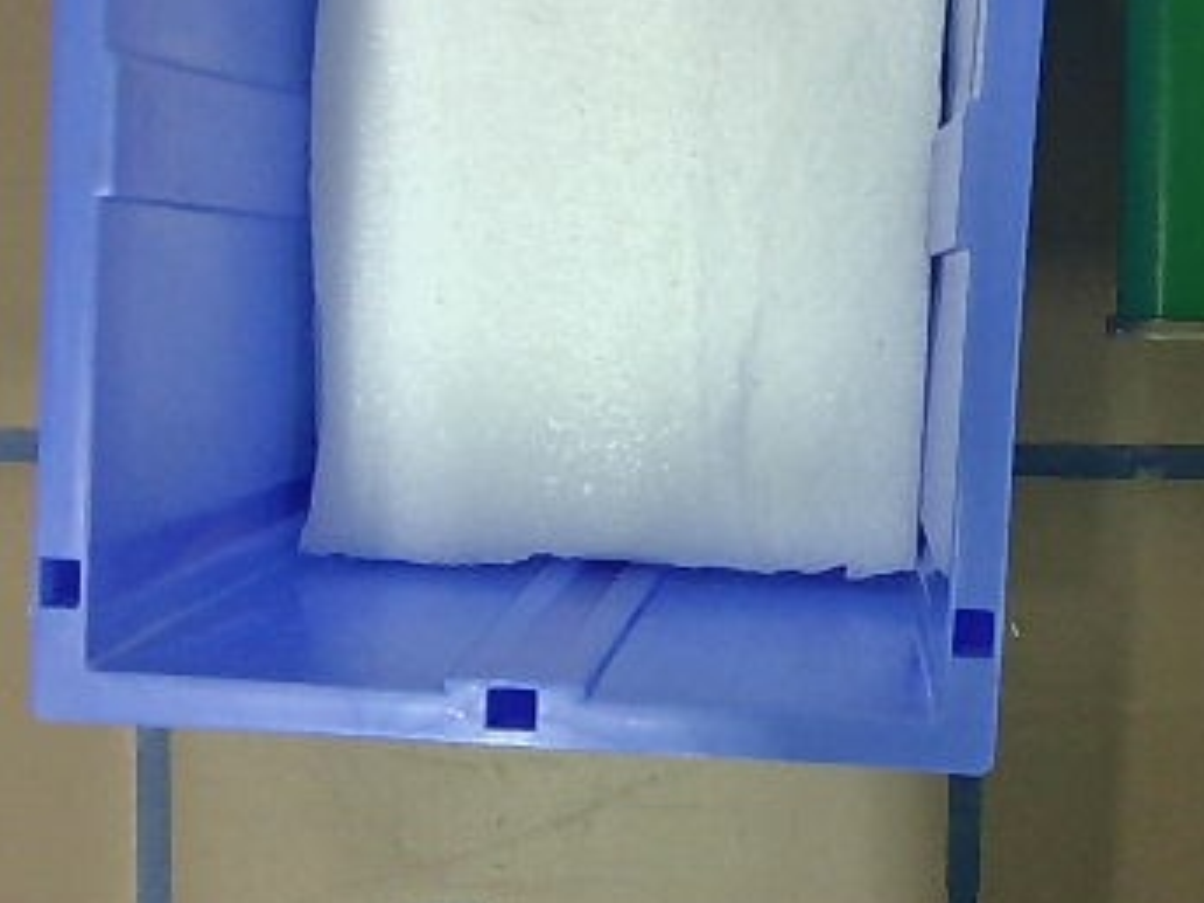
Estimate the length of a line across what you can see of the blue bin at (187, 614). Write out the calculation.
Real span ~ 20.0 cm
Edges: (53, 118), (1029, 147)
Apparent span = sqrt((1029 - 53)**2 + (147 - 118)**2) = 976 px
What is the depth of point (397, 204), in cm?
43.5
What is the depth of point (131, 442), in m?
0.353
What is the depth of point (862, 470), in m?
0.440
